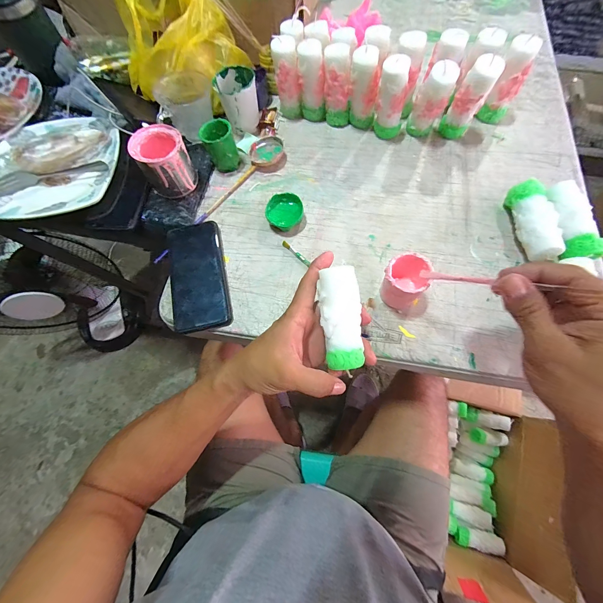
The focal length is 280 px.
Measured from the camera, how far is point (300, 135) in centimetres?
50.6

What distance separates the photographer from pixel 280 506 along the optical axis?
359 mm

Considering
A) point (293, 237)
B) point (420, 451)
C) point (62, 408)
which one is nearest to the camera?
point (293, 237)

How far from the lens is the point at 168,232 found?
1.411 feet

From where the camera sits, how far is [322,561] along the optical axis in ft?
0.93

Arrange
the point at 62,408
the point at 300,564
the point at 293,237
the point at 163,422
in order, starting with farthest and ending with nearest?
the point at 62,408 > the point at 293,237 > the point at 163,422 > the point at 300,564

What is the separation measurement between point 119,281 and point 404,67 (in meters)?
1.13

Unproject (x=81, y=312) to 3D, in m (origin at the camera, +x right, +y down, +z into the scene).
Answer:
(-0.911, 0.046, 1.174)

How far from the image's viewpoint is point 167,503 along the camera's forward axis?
0.94m

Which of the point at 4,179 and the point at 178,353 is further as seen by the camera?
the point at 178,353

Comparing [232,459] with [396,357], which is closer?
[396,357]

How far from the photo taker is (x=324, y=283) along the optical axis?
0.29 meters

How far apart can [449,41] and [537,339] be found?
0.45 metres

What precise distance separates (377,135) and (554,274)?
15.29 inches

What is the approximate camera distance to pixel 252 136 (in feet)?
1.67

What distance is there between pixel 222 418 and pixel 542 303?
1.111 feet

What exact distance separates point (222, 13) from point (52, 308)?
0.91 m

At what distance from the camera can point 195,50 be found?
1.477ft

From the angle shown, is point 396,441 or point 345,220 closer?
point 345,220

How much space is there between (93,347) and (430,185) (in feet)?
4.40

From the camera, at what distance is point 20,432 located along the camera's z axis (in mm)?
1140

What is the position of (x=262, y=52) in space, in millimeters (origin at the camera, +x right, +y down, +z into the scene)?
(-68, -437, 497)

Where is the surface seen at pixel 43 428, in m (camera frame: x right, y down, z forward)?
(-1.032, 0.507, 1.132)
